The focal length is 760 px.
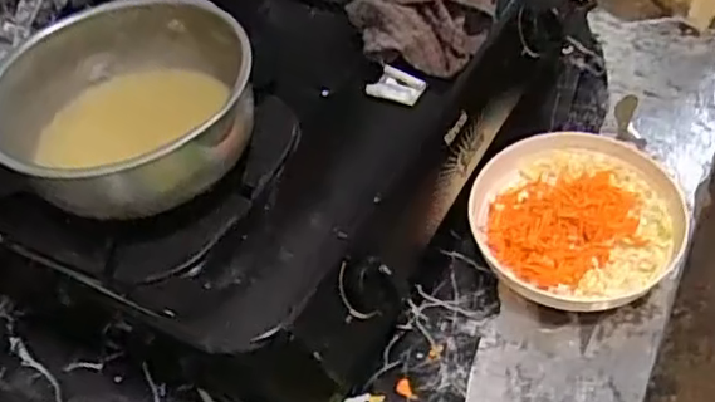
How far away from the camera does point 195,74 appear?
0.640 meters

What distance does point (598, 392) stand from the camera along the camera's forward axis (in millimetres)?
591

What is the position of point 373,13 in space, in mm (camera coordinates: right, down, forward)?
(17, -169, 701)

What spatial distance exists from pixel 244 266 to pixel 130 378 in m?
0.147

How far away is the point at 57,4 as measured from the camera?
0.681 meters

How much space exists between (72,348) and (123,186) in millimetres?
197

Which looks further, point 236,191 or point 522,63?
point 522,63

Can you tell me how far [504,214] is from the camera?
0.690m

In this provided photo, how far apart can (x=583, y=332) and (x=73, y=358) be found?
0.430 meters

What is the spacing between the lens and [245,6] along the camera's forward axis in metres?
0.783

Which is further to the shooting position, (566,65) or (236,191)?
(566,65)

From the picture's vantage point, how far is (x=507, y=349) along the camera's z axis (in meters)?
0.627

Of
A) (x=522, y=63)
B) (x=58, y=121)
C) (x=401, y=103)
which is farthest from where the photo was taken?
(x=522, y=63)

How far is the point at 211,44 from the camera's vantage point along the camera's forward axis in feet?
2.107

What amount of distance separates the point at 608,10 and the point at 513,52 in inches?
7.72

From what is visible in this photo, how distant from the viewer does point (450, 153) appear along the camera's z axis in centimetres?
68.7

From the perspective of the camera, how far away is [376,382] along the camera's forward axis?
24.50 inches

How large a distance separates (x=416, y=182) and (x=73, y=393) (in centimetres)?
33.4

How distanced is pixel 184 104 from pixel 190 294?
0.480ft

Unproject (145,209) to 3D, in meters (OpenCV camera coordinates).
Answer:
(-0.149, 0.007, 0.562)

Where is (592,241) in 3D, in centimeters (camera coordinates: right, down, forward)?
(20.5, 3.6, 64.7)

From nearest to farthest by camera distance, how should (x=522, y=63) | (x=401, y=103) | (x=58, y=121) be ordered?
1. (x=58, y=121)
2. (x=401, y=103)
3. (x=522, y=63)
